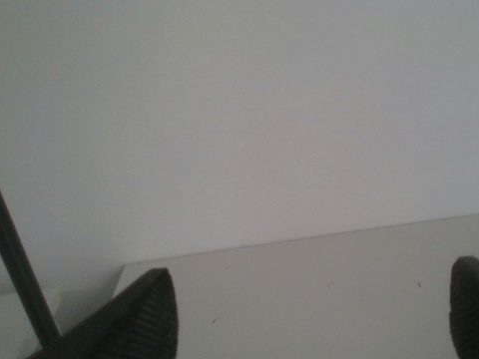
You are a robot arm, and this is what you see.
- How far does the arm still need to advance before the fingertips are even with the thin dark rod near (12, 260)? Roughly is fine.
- 10 in in the pointing direction.
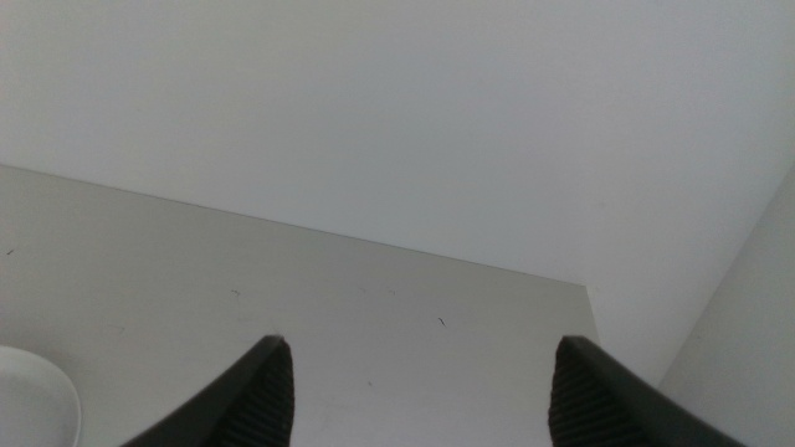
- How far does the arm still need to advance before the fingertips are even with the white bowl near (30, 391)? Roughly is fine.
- 10 in in the pointing direction.
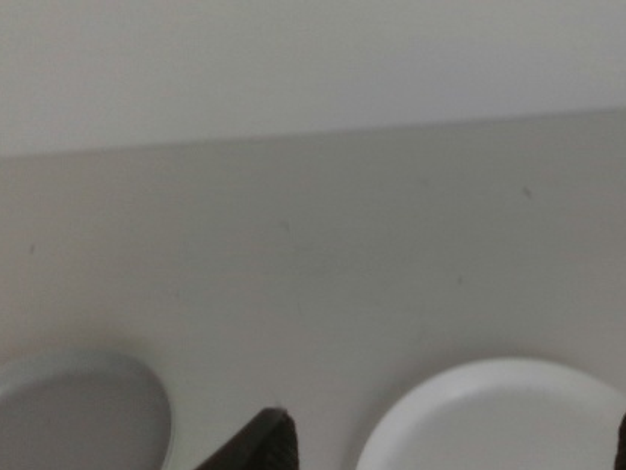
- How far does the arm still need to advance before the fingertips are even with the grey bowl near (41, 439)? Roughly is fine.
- 11 in in the pointing direction.
